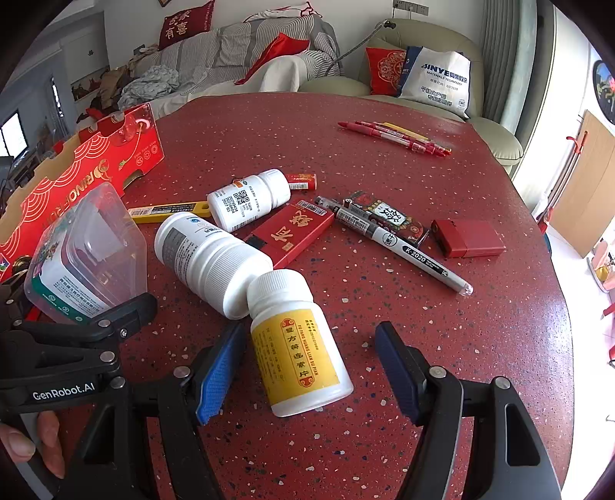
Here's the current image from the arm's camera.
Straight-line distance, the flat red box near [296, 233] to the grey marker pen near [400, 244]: 7.0 cm.
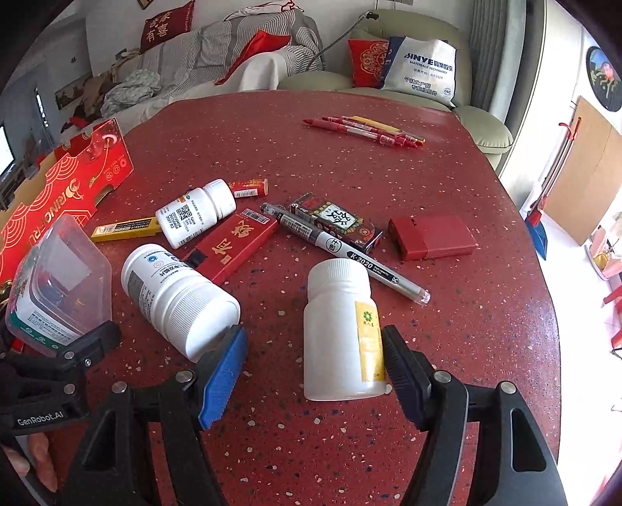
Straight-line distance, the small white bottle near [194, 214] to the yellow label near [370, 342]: 13.7 cm.
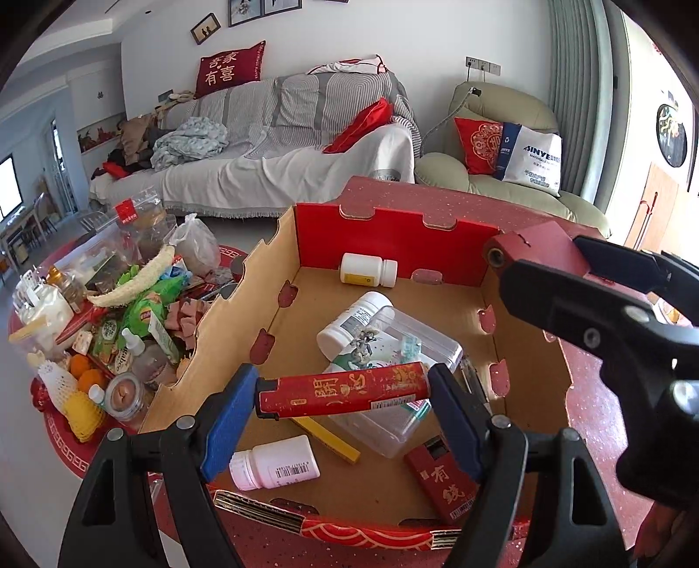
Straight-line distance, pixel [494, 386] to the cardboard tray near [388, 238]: 19.5 cm.
